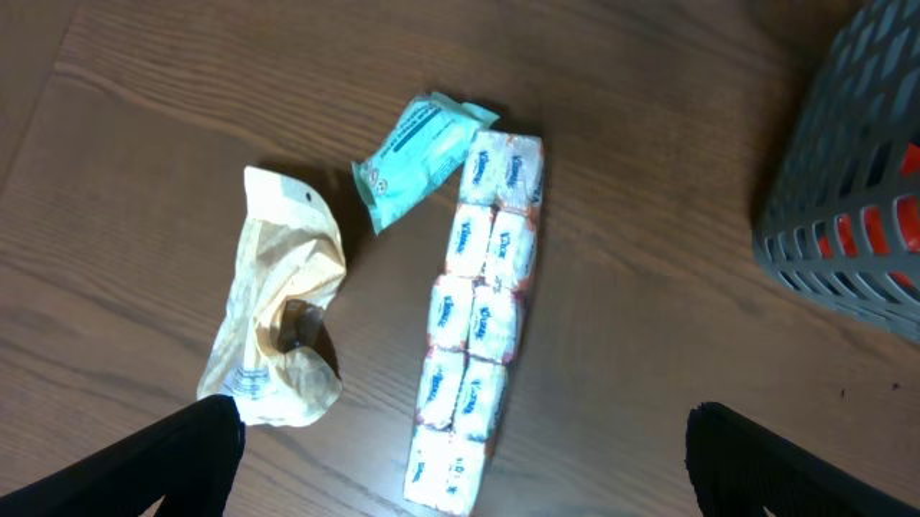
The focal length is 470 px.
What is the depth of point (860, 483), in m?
0.063
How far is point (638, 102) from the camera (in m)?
0.398
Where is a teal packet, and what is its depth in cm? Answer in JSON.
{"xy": [423, 151], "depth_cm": 36.8}
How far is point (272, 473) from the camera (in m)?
0.406
